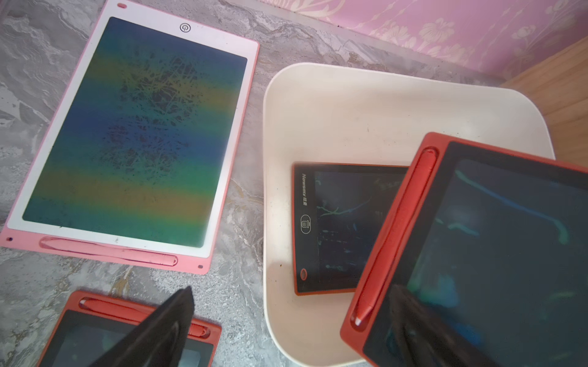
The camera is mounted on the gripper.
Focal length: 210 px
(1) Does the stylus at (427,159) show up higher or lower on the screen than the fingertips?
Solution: The stylus at (427,159) is higher in the photo.
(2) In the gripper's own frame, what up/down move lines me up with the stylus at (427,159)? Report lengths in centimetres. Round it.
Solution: The gripper should go 4 centimetres up.
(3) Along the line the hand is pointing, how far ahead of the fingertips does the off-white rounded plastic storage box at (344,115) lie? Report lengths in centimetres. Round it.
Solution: Something like 23 centimetres.
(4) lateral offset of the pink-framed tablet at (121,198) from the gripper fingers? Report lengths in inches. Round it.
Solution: 7 inches left.
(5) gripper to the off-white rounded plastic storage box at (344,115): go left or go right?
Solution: Right.
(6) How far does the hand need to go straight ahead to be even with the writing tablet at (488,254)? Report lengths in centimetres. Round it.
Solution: Close to 2 centimetres.
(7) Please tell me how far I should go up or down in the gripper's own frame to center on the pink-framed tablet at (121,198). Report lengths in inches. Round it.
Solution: It's 1 inch down in the gripper's frame.
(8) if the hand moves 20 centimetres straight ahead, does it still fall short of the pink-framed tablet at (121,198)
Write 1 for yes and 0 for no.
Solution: 0
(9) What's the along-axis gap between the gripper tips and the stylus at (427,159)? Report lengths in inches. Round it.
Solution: 3 inches along the approach axis.
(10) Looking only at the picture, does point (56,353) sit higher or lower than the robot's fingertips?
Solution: In the picture, point (56,353) appears lower than the robot's fingertips.
